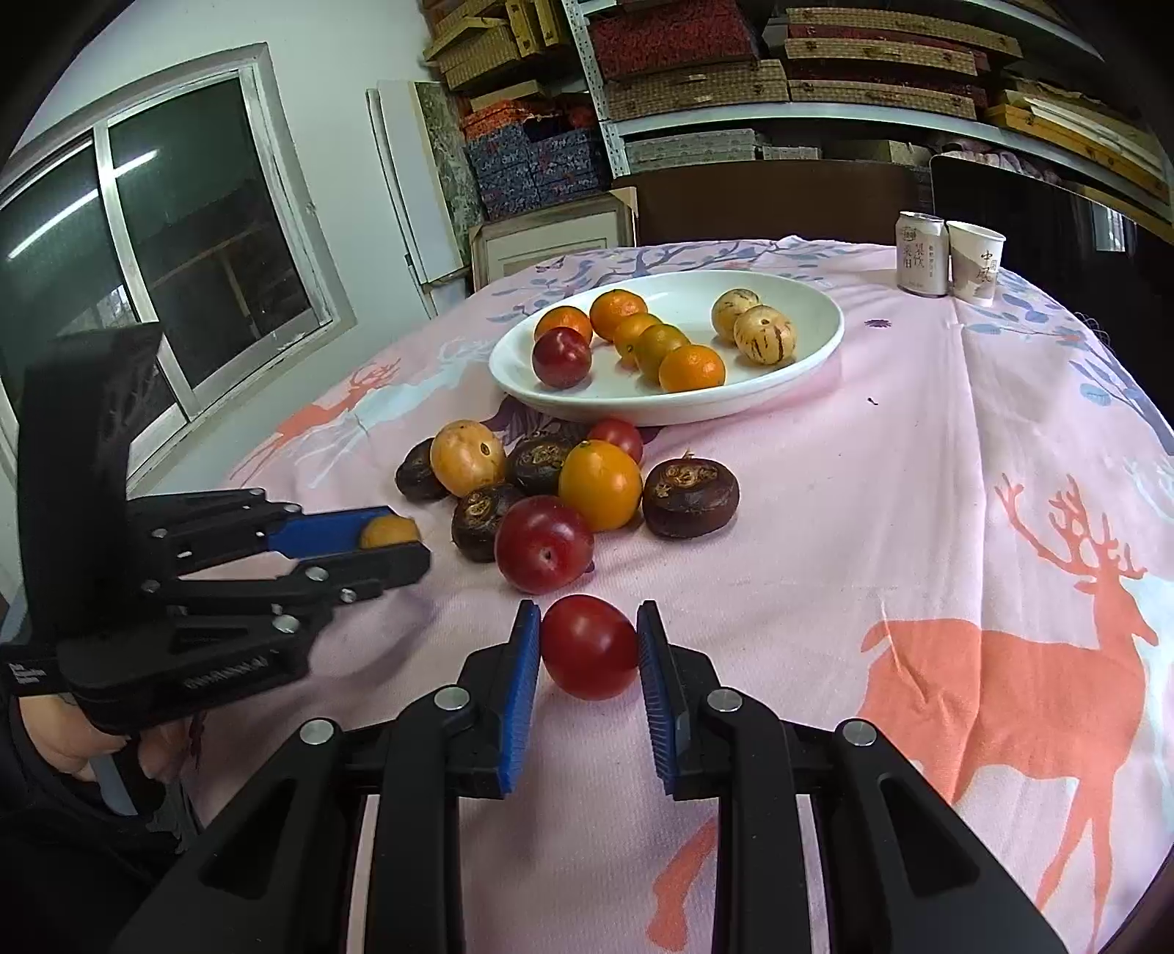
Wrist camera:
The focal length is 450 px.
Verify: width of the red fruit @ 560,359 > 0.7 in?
Yep
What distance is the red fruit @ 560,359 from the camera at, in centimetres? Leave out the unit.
28.1
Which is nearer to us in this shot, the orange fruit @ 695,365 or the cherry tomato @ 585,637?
cherry tomato
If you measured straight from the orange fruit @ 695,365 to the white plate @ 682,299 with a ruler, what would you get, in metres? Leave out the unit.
0.192
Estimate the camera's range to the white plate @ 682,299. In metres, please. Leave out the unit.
0.381
